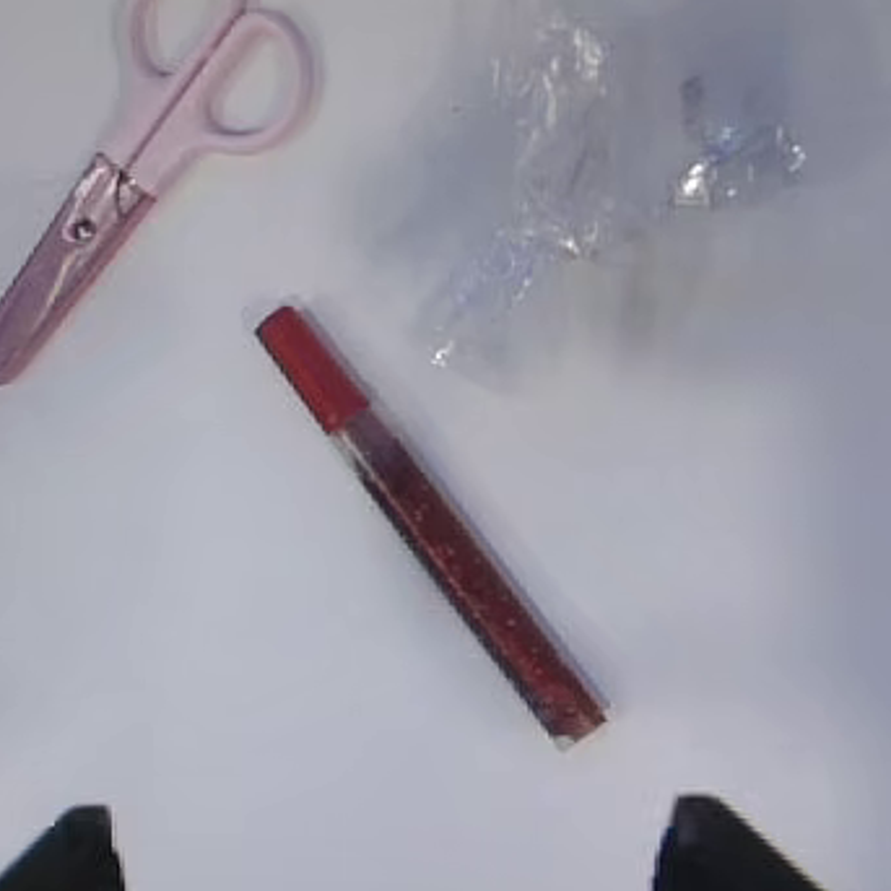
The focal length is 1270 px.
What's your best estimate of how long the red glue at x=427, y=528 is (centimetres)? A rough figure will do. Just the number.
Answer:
13
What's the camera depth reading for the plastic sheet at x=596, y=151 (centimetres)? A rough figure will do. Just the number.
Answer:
30
